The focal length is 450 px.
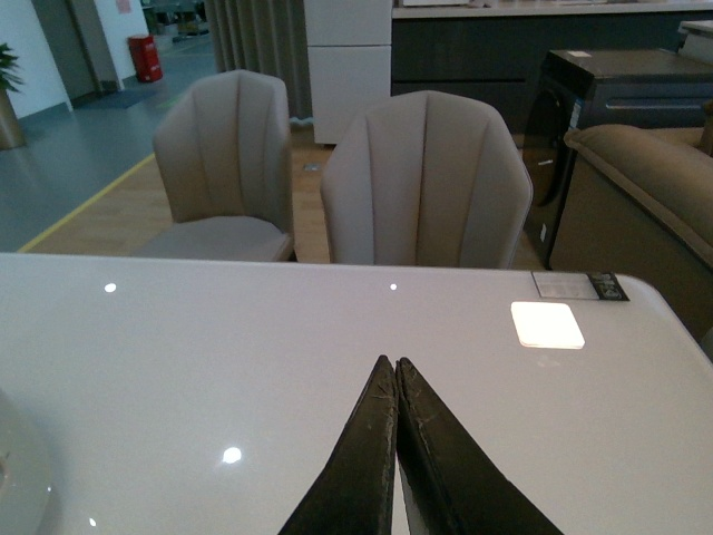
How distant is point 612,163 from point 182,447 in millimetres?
1474

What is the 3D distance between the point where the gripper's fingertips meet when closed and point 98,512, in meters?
0.459

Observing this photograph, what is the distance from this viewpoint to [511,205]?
1009 mm

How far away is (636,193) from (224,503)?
132.6 cm

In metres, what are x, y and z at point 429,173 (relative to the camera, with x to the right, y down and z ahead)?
(0.175, -0.240, 1.070)

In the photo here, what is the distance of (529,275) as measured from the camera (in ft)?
2.493

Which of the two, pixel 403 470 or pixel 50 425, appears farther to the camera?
pixel 50 425

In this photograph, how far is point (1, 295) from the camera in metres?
0.728

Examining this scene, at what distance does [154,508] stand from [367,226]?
803 mm

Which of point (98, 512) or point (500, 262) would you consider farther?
point (500, 262)

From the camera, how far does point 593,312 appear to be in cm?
67.0

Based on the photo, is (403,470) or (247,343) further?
(247,343)

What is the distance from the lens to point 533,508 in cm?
6.1

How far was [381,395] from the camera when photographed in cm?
8.4

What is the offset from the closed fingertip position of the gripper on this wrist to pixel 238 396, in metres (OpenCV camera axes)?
(-0.152, 0.129, 0.442)

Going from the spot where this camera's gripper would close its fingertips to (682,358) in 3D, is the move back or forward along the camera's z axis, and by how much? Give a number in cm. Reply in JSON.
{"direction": "forward", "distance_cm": 48.8}

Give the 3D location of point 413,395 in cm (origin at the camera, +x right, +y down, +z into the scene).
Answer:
(1.1, 2.3, 8.5)

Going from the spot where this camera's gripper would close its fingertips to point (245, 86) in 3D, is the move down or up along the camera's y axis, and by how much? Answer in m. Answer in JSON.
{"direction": "up", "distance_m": 0.569}

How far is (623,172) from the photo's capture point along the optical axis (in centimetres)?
134.6

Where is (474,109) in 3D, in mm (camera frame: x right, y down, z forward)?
(267, -372, 1007)

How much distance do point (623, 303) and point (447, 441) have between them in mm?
734

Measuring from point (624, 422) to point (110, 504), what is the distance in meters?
0.555

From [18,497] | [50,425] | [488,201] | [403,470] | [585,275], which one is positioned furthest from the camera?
[488,201]

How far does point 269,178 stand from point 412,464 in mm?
1372

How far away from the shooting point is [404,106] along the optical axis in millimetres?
1023

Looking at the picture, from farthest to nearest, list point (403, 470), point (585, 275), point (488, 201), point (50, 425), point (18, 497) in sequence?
point (488, 201), point (585, 275), point (50, 425), point (18, 497), point (403, 470)

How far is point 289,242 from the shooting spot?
1474mm
